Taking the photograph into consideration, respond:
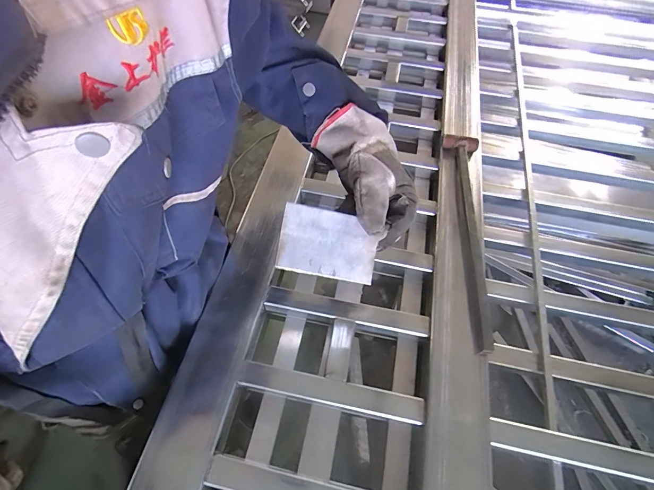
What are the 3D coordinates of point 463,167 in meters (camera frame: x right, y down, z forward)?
(0.245, -0.139, 0.609)

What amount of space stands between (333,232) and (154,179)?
0.186 metres

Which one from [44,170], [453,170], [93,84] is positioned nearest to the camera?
[44,170]

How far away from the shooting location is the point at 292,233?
1.165ft

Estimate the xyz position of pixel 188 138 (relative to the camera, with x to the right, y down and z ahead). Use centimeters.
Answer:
(-11.1, -8.6, 27.3)

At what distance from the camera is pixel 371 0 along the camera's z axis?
100.2 centimetres

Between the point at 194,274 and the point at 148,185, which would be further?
the point at 194,274

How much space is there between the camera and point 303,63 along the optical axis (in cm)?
38.6

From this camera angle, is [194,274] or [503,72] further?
[503,72]

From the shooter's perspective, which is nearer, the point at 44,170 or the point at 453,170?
the point at 44,170

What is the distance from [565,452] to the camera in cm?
40.8

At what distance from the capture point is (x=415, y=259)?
1.795ft

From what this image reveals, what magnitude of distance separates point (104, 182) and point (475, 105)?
770mm

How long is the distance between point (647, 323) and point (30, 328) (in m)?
0.760

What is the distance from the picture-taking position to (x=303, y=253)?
14.07 inches

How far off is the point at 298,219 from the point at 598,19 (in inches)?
49.69

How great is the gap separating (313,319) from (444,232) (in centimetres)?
25.9

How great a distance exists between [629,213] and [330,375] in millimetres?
636

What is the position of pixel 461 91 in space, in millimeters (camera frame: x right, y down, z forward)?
(299, -342, 755)

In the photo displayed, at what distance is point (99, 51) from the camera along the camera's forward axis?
0.182 m

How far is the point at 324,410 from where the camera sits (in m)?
0.453

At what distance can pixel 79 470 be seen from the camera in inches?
40.01

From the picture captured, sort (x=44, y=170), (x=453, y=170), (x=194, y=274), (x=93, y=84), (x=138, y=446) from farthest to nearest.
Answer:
(x=138, y=446) > (x=453, y=170) > (x=194, y=274) > (x=93, y=84) > (x=44, y=170)
